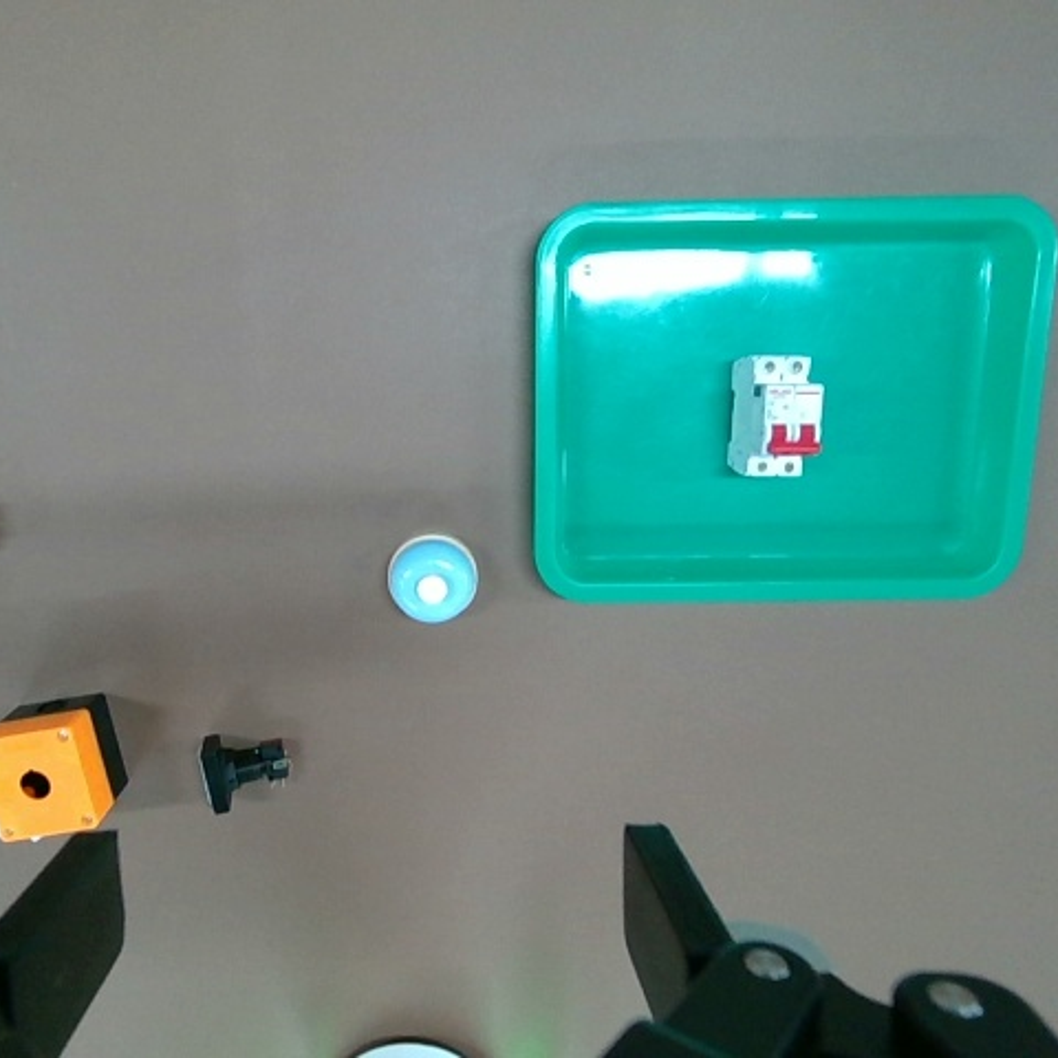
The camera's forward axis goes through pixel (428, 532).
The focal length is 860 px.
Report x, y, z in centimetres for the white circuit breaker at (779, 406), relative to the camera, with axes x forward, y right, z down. [52.7, 21.7, -7.8]
